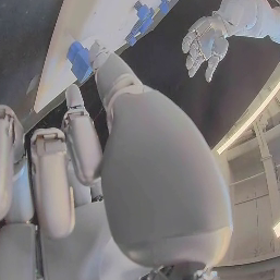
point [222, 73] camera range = 42.6 inches
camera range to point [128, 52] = 38.6 inches
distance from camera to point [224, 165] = 107.3 inches
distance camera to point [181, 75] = 43.0 inches
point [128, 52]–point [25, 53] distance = 40.3 inches
